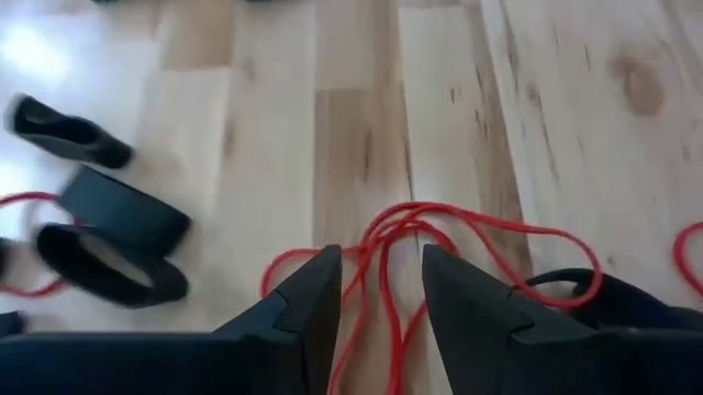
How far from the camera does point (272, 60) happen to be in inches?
7.15

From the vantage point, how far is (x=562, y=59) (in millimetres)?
171

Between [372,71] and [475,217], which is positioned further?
[372,71]

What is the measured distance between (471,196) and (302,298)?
10.3 centimetres

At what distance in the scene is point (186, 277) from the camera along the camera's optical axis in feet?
0.481

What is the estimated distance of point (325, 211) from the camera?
15.3cm

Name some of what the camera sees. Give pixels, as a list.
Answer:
- tangled red rubber band [386,279]

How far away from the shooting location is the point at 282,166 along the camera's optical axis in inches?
6.34

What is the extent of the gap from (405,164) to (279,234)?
6.3cm

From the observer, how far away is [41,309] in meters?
0.145

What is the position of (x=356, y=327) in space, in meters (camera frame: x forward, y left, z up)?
(0.136, -0.001, -0.049)

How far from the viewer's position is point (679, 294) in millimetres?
133

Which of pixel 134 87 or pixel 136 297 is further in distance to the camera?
pixel 134 87

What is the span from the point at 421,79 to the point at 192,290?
0.140 m

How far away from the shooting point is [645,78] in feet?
0.540

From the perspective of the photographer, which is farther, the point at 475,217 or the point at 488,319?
the point at 475,217

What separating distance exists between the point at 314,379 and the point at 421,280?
81mm

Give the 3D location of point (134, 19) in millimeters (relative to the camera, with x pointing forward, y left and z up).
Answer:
(197, 123, 102)
